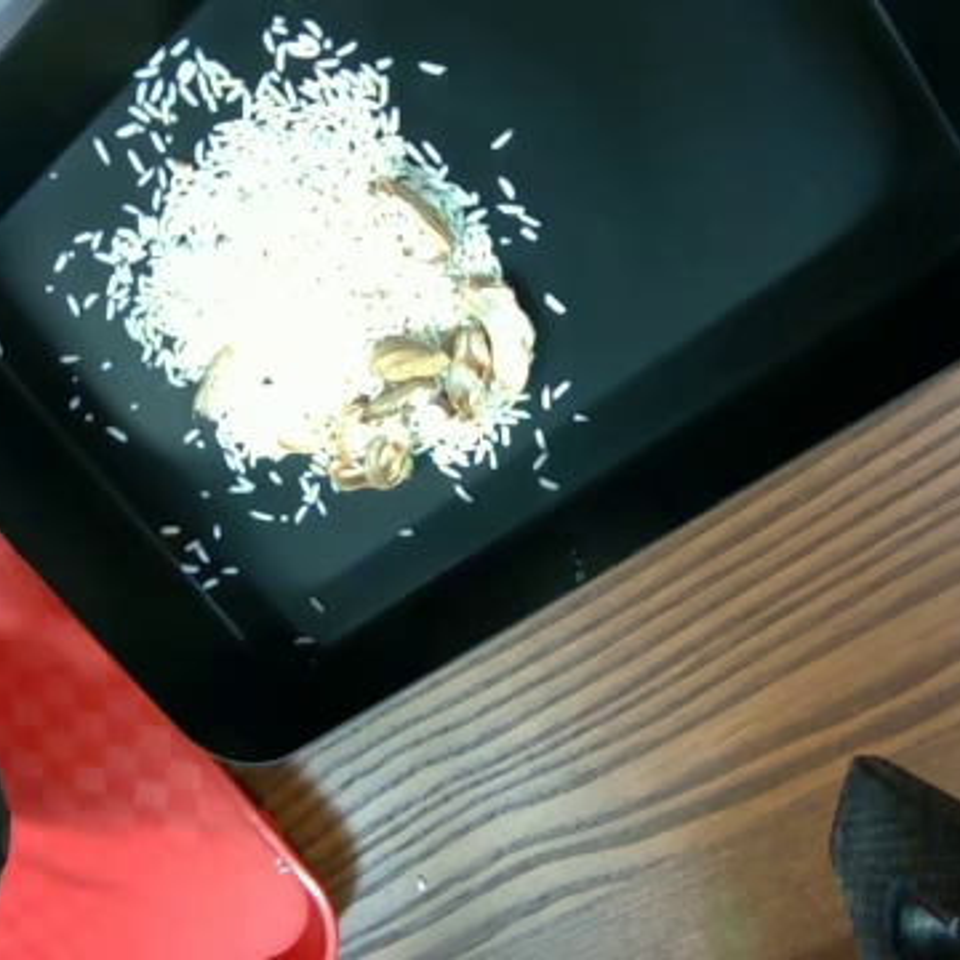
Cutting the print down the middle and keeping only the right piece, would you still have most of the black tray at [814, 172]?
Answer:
Yes
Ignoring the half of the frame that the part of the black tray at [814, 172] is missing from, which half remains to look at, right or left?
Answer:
Right
